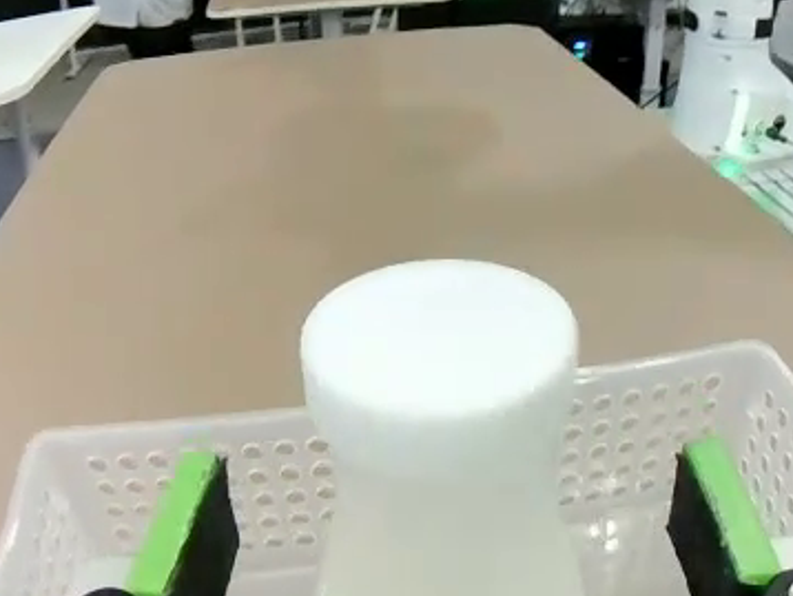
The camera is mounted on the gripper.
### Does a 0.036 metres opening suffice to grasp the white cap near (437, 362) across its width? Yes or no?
No.

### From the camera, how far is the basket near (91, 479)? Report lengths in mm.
Estimated at 265 millimetres.

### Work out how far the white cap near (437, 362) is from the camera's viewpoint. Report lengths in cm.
14 centimetres.

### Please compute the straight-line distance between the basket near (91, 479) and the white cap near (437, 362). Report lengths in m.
0.20 metres or so.

